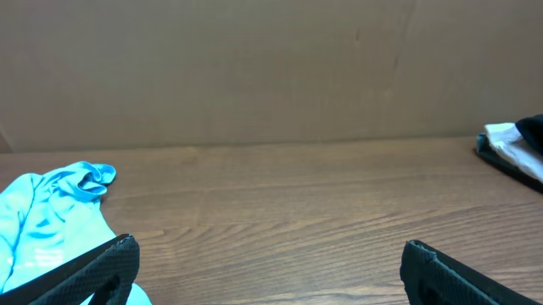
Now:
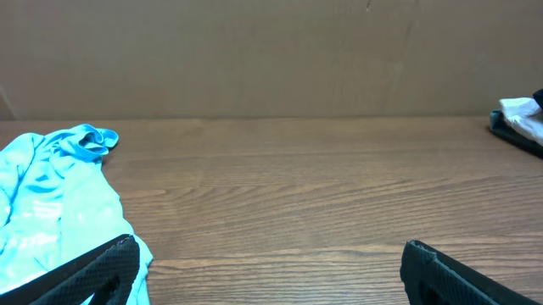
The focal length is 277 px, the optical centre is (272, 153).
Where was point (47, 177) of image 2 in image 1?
[47, 222]
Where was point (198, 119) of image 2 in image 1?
[194, 147]
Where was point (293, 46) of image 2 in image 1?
[285, 77]
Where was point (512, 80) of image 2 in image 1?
[497, 102]
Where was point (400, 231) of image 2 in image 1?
[388, 271]
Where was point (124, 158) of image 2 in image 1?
[122, 194]
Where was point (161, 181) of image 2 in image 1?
[159, 221]
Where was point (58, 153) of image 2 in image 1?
[58, 193]
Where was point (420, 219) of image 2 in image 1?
hidden
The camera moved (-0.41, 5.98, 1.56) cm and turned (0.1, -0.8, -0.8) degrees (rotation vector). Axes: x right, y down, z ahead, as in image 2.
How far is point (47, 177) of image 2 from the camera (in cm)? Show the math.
Same point in image 1: (47, 222)
Lens distortion: small
Without the rotation = (47, 222) rotated by (-0.1, 0.8, 0.8) degrees = (52, 219)
Parallax in y = 219 - 177 = 42 px
Pixels from centre = 219 - 153 = 66 px
Depth = (focal length * move down - pixels from centre * move ahead) / parallax = (277 * 5.98 - 66 * 1.56) / 42 = (1656.46 - 102.96) / 42 = 1553.5 / 42 = 37.0 cm
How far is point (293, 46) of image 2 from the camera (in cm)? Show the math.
Same point in image 1: (285, 77)
Lens distortion: small
Without the rotation = (285, 77) rotated by (-0.1, 0.8, 0.8) degrees = (290, 78)
Parallax in y = 78 - 46 = 32 px
Pixels from centre = 78 - 153 = -75 px
Depth = (focal length * move down - pixels from centre * move ahead) / parallax = (277 * 5.98 - (-75) * 1.56) / 32 = (1656.46 - (-117)) / 32 = 1773.46 / 32 = 55.4 cm
